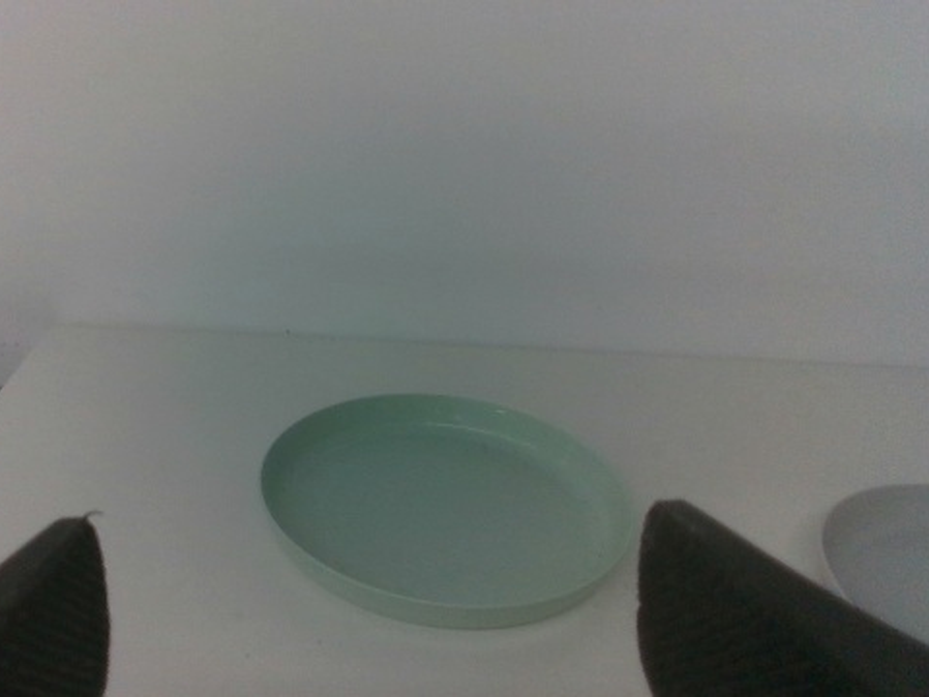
| the grey bowl seen at (897, 552) from gripper fingertips (millimetres) | 434 |
| the mint green bowl seen at (446, 508) observed depth (millimetres) | 466 |
| the mint green bowl seen at (446, 508) L/R | right |
